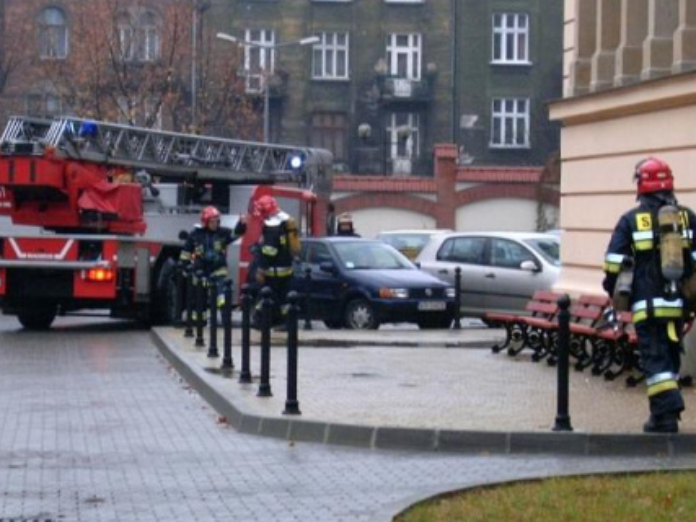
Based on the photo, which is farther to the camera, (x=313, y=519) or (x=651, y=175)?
(x=651, y=175)

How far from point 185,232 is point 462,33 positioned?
44557 mm

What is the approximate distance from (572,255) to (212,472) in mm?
10608

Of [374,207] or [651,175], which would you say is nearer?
[651,175]

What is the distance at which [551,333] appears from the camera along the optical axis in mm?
21377

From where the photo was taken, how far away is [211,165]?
36.0 m

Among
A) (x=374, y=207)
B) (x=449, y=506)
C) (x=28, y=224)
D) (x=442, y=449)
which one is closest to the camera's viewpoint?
(x=449, y=506)

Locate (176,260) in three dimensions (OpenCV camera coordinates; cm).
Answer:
(-272, -1, 3117)

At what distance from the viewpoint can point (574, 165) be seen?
74.6 ft

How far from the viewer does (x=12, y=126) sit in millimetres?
31617

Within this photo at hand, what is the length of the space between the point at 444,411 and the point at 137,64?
4783 cm

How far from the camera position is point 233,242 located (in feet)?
103

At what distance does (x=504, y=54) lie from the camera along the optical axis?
7483 cm

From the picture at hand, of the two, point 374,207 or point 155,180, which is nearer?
point 155,180

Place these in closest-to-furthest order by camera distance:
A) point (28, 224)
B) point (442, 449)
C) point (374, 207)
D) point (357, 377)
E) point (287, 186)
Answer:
point (442, 449), point (357, 377), point (28, 224), point (287, 186), point (374, 207)

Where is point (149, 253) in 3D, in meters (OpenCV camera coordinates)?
(-3.11, -0.11, 30.62)

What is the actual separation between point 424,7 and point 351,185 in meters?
11.6

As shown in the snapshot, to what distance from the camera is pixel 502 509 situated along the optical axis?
33.6 feet

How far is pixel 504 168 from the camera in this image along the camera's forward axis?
66375 mm

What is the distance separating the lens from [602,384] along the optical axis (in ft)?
61.1

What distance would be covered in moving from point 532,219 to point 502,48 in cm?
1138

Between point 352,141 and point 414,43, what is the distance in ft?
14.5

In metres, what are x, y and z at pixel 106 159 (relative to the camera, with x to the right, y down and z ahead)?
(-3.90, -1.65, 31.65)
